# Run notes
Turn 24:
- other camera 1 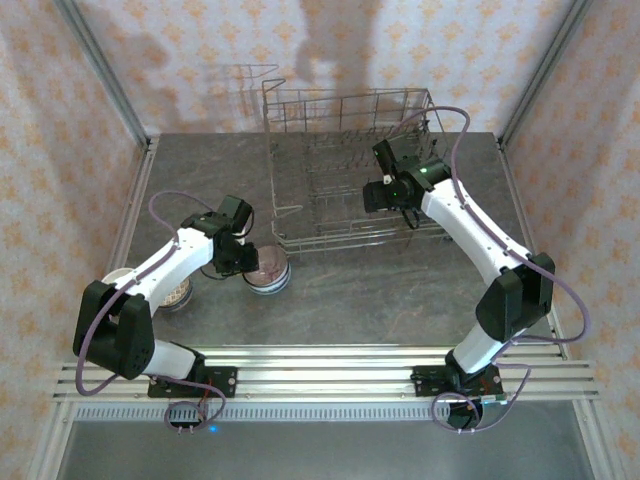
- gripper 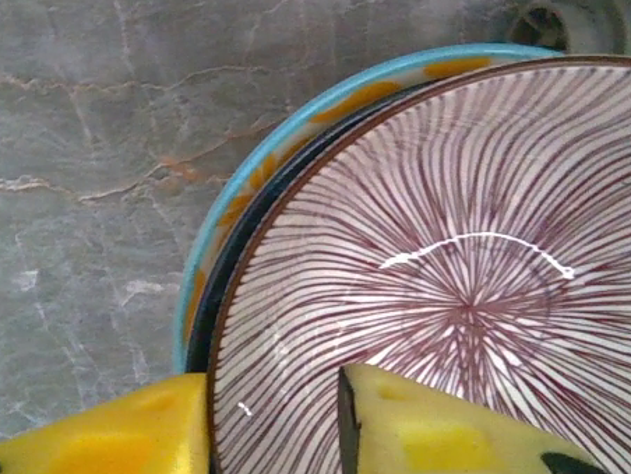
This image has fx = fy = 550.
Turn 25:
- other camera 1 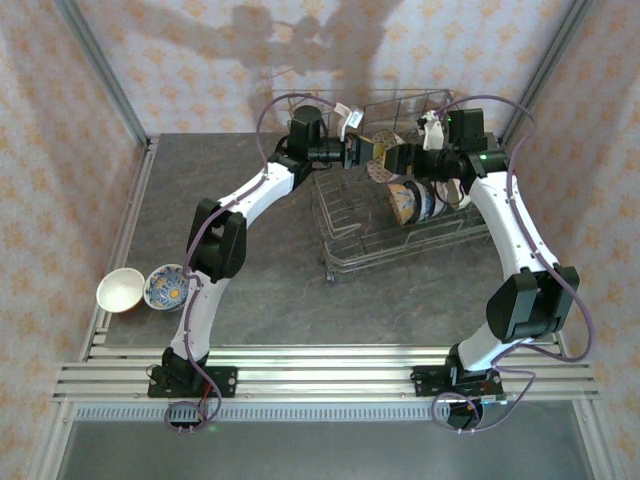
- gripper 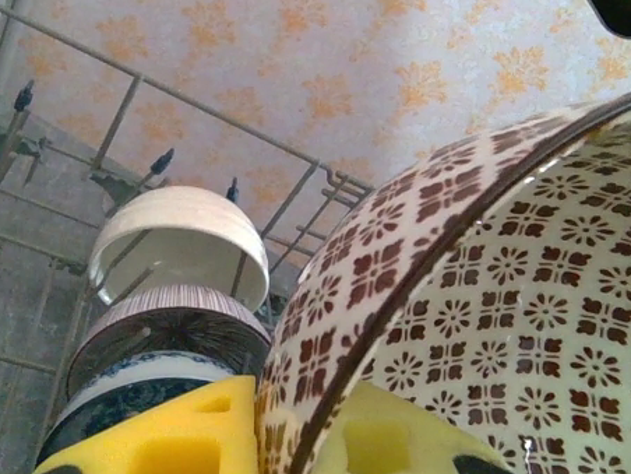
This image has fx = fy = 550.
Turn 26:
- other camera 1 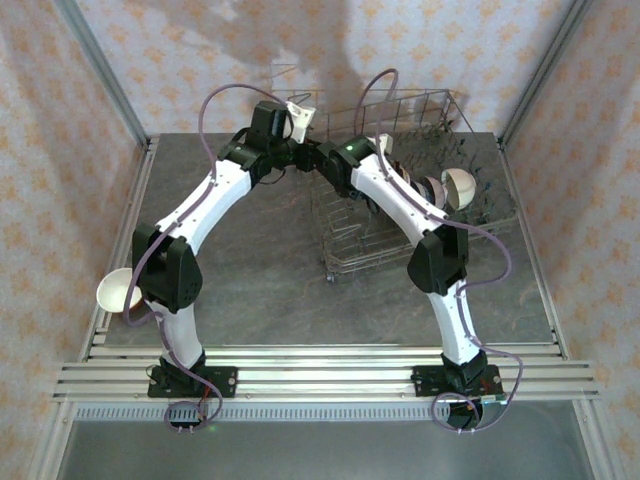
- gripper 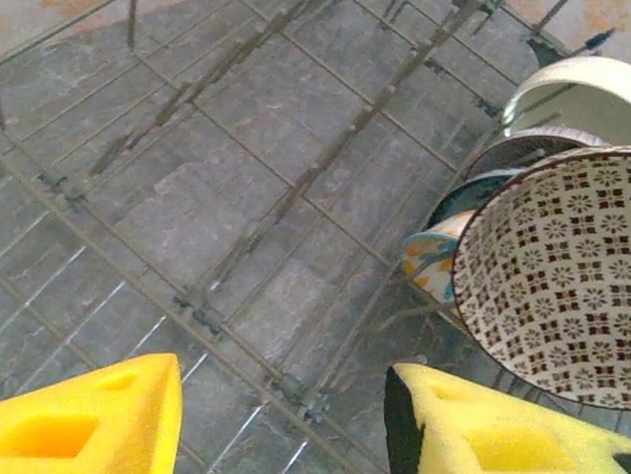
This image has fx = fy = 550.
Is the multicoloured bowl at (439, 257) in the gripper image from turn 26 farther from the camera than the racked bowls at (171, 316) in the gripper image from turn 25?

Yes

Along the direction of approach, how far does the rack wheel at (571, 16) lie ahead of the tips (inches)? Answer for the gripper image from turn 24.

Approx. 2.5 inches

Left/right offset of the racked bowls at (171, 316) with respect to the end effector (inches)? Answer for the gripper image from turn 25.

Left: 2.1 inches

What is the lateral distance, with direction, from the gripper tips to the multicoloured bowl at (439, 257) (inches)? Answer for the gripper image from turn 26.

Right: 3.7 inches

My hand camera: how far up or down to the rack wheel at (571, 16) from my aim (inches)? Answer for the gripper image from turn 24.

Up: 2.1 inches

